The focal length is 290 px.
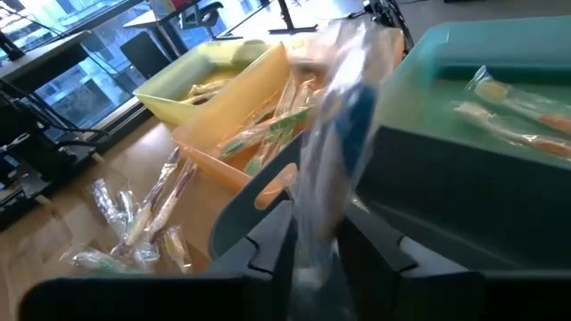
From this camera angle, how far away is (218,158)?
334 mm

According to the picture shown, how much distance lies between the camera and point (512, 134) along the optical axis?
0.240 m

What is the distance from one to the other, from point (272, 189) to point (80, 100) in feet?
11.988

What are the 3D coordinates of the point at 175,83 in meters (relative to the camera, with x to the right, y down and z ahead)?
(-0.240, -0.158, 0.594)

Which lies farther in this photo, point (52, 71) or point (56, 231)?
point (52, 71)

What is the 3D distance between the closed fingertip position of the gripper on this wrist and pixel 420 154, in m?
0.119

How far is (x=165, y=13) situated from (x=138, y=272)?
2.184m

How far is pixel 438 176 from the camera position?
0.198 metres

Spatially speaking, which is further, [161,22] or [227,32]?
[227,32]

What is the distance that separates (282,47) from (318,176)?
394 mm

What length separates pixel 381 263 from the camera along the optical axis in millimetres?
65

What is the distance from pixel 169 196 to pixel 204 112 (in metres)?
0.115

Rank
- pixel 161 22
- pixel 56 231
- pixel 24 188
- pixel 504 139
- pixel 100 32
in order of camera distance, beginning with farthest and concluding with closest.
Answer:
pixel 100 32
pixel 161 22
pixel 24 188
pixel 56 231
pixel 504 139

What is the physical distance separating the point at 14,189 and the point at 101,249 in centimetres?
38.6

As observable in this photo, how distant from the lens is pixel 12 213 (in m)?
0.471

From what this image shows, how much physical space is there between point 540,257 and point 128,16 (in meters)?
3.807

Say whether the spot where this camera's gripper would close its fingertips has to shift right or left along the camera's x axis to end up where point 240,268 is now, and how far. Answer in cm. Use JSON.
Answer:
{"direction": "left", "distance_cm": 2.1}

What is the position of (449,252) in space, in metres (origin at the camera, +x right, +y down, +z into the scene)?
(0.108, 0.063, 0.196)

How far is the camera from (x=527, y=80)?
286 mm

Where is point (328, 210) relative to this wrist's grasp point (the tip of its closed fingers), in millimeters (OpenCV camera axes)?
(1, -2, -17)

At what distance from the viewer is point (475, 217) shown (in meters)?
0.195

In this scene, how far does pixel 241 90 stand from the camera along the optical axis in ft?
1.331

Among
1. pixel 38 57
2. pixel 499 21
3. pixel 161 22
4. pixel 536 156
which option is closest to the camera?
pixel 536 156

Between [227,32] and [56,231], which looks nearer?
[56,231]

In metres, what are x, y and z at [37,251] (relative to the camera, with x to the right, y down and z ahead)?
(-0.350, 0.125, 0.393)

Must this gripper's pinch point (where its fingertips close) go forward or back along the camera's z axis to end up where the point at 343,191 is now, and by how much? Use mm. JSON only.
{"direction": "back", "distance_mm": 19}

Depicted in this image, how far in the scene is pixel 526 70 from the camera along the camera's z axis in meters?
0.282
